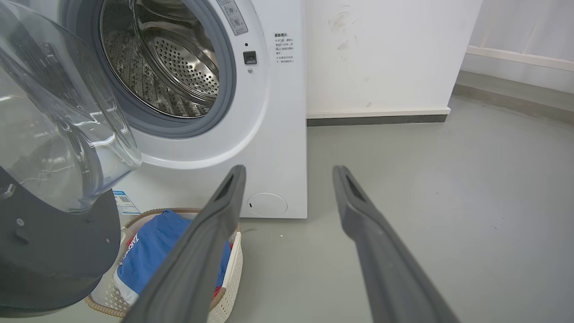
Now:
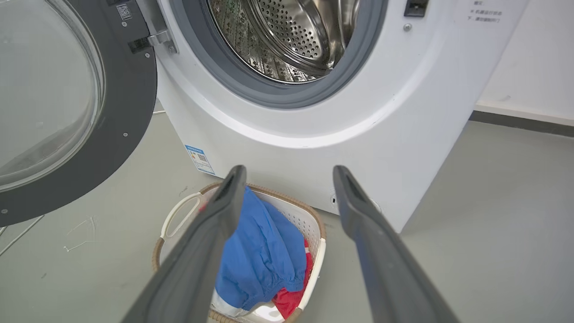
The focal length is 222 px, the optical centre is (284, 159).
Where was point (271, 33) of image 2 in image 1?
[177, 80]
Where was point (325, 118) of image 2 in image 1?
[221, 138]
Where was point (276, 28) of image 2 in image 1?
[180, 76]
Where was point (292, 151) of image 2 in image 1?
[204, 170]
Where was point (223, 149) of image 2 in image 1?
[144, 184]
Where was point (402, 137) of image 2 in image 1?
[274, 141]
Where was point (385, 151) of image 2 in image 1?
[268, 153]
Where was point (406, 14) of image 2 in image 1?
[246, 62]
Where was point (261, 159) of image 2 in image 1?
[181, 184]
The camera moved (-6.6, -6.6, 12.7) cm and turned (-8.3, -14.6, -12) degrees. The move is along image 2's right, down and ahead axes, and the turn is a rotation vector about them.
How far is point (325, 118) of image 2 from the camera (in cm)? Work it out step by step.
Match in image 1: (221, 138)
Lens distortion: small
Without the rotation = (221, 138) rotated by (8.3, 14.6, 12) degrees = (287, 99)
Shift in x = 287 − 325 = -38 px
Pixels from centre = 287 − 284 = 3 px
Depth = (focal length × move right − pixels from centre × move ahead) ÷ shift = (222 × (-6.6) − 3 × 12.7) ÷ (-38) = (-1465.2 − 38.1) ÷ (-38) = -1503.3 ÷ (-38) = 39.6 cm
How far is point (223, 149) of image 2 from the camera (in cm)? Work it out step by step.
Match in image 1: (144, 184)
Lens distortion: small
Without the rotation = (144, 184) rotated by (8.3, 14.6, 12) degrees = (214, 130)
Shift in y = 130 − 149 = -19 px
Pixels from centre = 130 − 159 = -29 px
Depth = (focal length × move down − pixels from centre × move ahead) ÷ shift = (222 × (-6.6) − (-29) × 12.7) ÷ (-19) = (-1465.2 − (-368.3)) ÷ (-19) = -1096.9 ÷ (-19) = 57.7 cm
